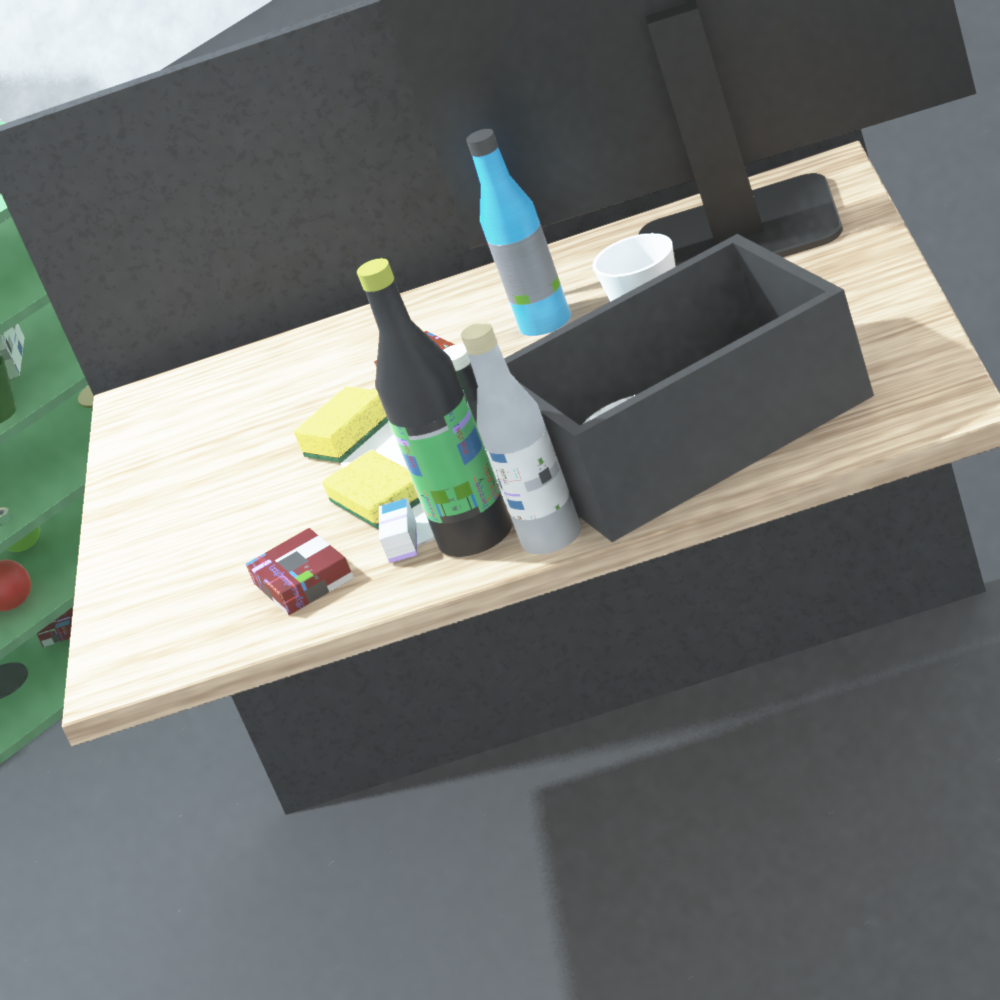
Query: I'm wondering how far the bottle at (x=519, y=449) is from the monitor at (x=671, y=100).
A: 56 centimeters
B: 27 centimeters
Result: A
Query: Camera-to-sponge at (x=341, y=425) range?
A: 146 centimeters
B: 276 centimeters
Result: B
Query: Less than 700 centimeters from the camera: is that where the monitor at (x=671, y=100) is?
A: No
B: Yes
Result: B
